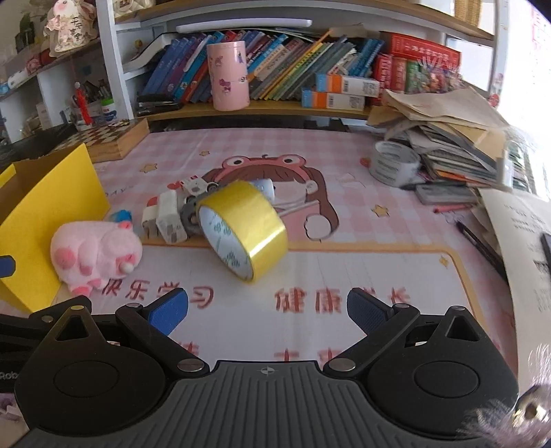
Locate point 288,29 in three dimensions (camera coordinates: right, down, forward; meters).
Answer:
(0.051, -0.459, 0.462)

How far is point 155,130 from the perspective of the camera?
0.61 m

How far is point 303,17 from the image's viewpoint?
496 mm

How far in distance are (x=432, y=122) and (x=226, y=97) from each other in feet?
1.38

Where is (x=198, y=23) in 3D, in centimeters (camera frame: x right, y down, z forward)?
(-15.5, -46.8, 43.5)

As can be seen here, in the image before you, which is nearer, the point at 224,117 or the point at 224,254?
the point at 224,254

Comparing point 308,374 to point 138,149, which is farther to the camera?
point 138,149

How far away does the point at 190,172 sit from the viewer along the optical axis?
0.41 m

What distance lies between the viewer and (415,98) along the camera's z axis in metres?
0.41

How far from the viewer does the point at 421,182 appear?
0.36 metres

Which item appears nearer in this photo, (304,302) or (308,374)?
(308,374)

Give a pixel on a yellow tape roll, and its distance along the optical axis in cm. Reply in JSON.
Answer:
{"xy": [245, 229], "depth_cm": 20.6}

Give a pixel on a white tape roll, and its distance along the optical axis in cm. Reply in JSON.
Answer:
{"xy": [394, 164], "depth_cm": 34.4}

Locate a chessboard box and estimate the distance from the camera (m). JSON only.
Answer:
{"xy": [110, 138], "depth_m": 0.469}

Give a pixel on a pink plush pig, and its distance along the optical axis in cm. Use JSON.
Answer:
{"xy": [95, 253], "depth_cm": 21.2}

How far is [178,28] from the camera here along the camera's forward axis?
0.43 meters

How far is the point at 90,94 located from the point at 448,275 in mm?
1076

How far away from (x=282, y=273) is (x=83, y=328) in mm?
208

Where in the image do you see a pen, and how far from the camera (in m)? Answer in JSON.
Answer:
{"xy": [480, 245], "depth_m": 0.256}

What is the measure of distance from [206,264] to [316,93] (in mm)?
452

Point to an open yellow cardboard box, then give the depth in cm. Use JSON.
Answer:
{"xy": [48, 210], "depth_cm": 22.5}

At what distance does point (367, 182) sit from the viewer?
14.73 inches

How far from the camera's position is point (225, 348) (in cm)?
20.2
